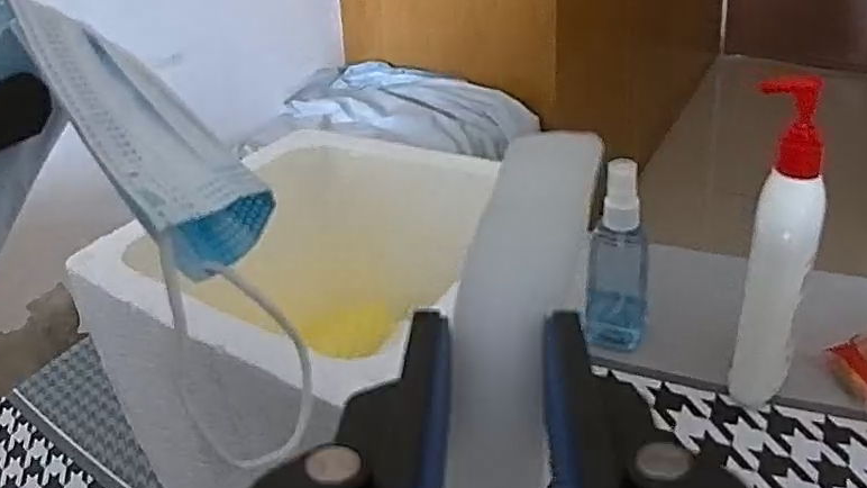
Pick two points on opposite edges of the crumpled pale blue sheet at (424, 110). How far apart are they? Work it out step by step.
Real size ≈ 60.3 cm
Edge pixels: (282, 104), (539, 115)
Size in pixels = √((539 - 282)² + (115 - 104)²) = 257 px
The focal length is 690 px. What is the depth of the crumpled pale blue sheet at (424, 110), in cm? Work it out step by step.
Distance from the camera = focal length × real size / size in pixels = 690 × 60.3 / 257 = 161.9 cm
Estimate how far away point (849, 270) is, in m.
1.78
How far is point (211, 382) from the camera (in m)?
0.22
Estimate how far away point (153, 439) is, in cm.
27.7
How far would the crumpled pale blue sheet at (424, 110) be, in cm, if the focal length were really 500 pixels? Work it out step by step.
Distance from the camera = focal length × real size / size in pixels = 500 × 60.3 / 257 = 117.3 cm
